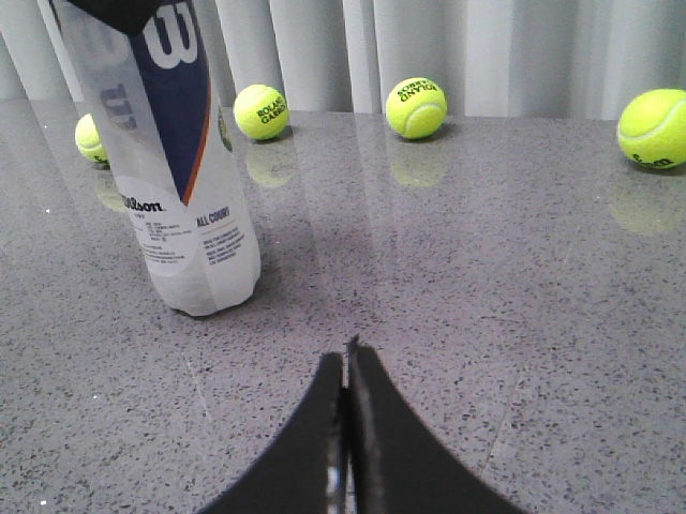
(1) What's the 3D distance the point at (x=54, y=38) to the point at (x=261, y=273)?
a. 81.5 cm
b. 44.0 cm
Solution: a
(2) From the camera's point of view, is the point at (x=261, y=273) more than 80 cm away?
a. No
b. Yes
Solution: a
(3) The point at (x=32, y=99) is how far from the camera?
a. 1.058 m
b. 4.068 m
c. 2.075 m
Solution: a
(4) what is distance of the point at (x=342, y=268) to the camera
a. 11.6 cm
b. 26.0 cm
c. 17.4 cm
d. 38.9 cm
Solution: d
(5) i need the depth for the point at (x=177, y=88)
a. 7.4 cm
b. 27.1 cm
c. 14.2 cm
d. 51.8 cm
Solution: b
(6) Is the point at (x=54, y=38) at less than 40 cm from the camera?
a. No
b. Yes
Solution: a
